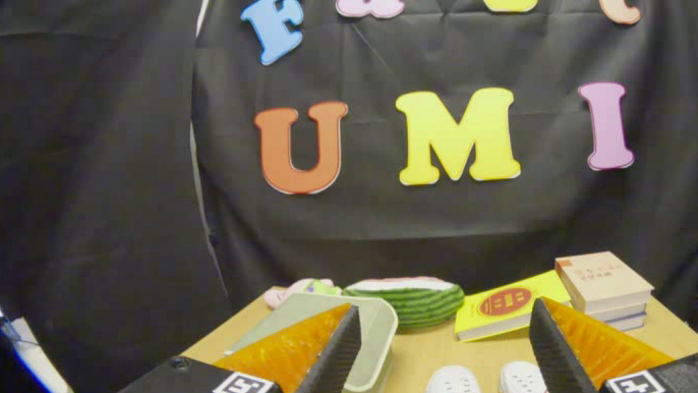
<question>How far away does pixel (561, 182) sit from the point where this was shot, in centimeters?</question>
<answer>80.5 cm</answer>
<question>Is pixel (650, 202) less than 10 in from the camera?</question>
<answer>No</answer>
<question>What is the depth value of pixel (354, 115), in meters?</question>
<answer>0.994 m</answer>
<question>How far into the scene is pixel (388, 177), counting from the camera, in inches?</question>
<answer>38.7 in</answer>
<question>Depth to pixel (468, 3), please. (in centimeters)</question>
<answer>82.2 cm</answer>
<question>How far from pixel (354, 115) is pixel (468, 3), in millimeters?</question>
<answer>562 mm</answer>
